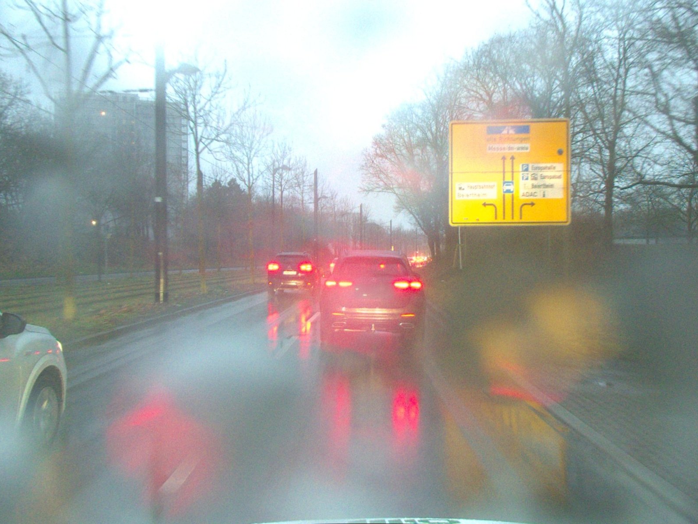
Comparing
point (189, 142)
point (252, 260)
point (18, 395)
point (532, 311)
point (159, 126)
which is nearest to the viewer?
point (18, 395)

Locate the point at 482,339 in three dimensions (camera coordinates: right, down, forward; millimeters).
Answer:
(2180, 1196, 11426)

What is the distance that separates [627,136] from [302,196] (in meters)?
9.45

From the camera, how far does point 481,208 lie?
20691 millimetres

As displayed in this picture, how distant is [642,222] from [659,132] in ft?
7.98

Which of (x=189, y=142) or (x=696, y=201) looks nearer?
(x=696, y=201)

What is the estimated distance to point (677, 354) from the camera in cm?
991

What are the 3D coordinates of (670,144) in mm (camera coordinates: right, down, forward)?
(8921, -3101, 19301)

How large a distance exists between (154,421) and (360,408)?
5.15 meters

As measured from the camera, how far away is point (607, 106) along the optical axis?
64.8 feet

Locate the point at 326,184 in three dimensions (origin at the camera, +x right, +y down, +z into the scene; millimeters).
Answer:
(-679, -2184, 20808)

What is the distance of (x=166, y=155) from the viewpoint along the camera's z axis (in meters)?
19.4

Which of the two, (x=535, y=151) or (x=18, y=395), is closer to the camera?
(x=18, y=395)

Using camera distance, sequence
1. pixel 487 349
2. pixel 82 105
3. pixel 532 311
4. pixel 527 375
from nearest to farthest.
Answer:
pixel 527 375 < pixel 487 349 < pixel 82 105 < pixel 532 311

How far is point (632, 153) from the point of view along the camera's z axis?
776 inches

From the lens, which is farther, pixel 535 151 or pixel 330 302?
pixel 535 151

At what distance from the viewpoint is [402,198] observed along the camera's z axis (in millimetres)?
20947

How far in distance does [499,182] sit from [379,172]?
11.7 feet

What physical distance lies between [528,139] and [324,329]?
11516mm

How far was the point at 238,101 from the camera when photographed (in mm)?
24455

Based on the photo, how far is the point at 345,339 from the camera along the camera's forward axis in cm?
1144

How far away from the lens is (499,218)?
67.6ft

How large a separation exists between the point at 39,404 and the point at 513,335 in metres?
9.07
